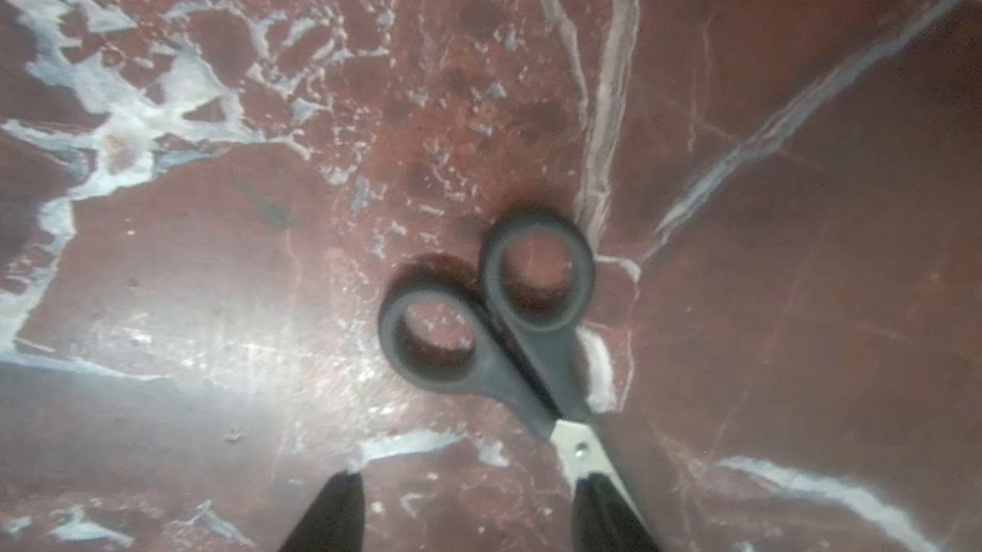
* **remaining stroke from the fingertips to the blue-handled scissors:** 0.05 m
